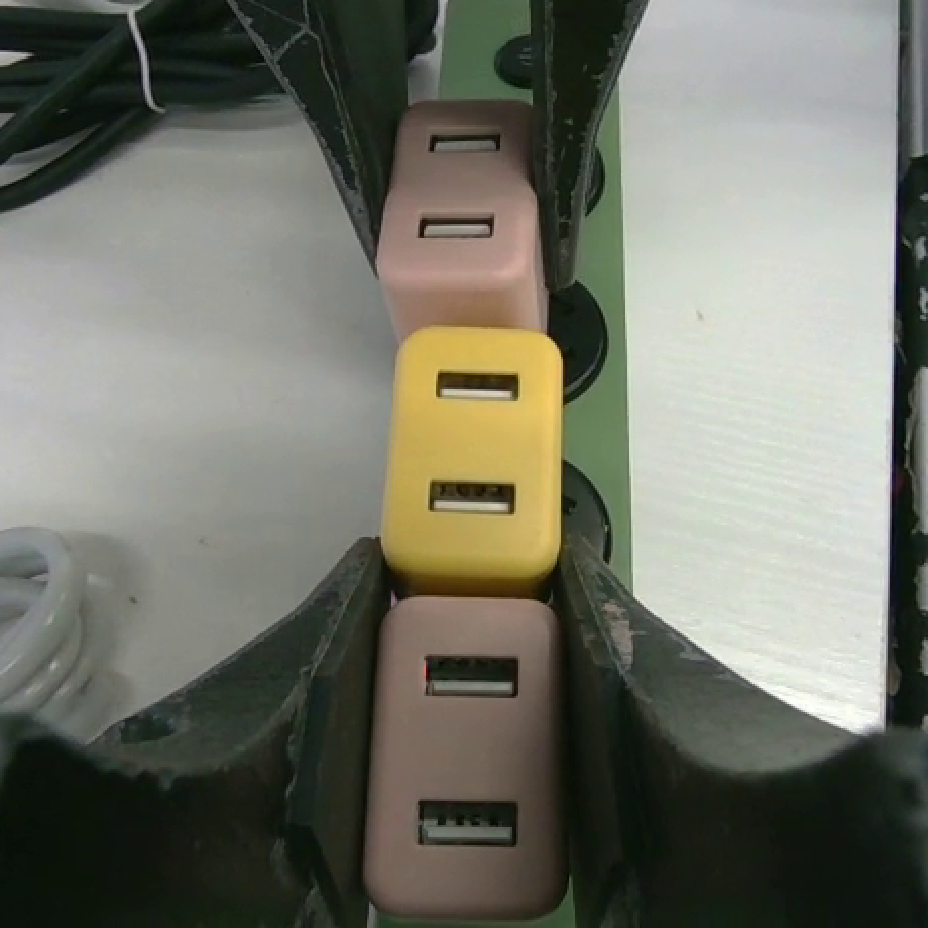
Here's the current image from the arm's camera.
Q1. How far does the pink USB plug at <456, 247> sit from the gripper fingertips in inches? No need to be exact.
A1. 2

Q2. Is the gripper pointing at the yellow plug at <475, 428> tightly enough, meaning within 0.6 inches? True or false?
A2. False

